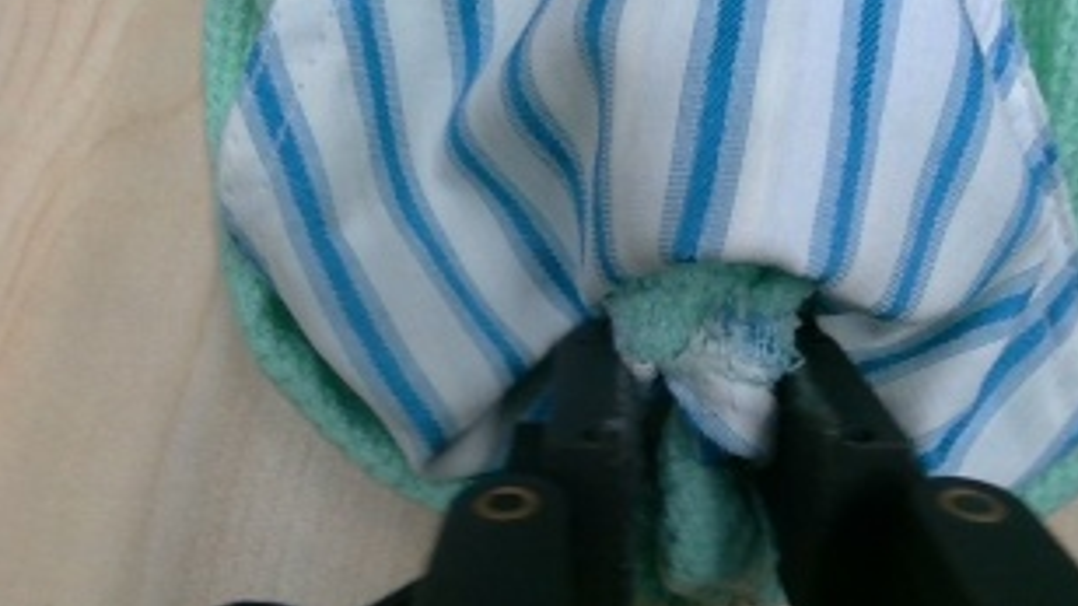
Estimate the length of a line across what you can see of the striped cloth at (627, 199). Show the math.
True span ≈ 9.9 cm
Endpoints: (222, 199), (1062, 199)
Span in the image = 1062 - 222 = 840 px
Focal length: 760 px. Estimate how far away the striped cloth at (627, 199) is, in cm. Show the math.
Depth = focal length · true span / span in the image = 760 · 9.9 / 840 = 9.0 cm
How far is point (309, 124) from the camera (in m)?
0.091
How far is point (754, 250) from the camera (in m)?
0.077
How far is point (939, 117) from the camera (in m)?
0.079
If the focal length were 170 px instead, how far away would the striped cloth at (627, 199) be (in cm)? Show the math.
Depth = focal length · true span / span in the image = 170 · 9.9 / 840 = 2.0 cm
